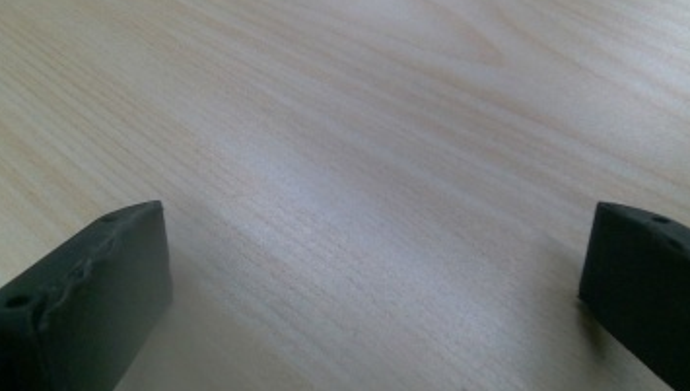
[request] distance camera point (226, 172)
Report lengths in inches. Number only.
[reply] 4.5
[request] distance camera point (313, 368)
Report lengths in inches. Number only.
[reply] 3.6
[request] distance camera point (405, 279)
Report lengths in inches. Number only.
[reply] 4.0
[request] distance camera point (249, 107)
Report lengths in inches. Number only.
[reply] 4.9
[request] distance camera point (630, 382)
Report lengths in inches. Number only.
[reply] 3.7
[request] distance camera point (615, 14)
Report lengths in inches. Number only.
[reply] 5.7
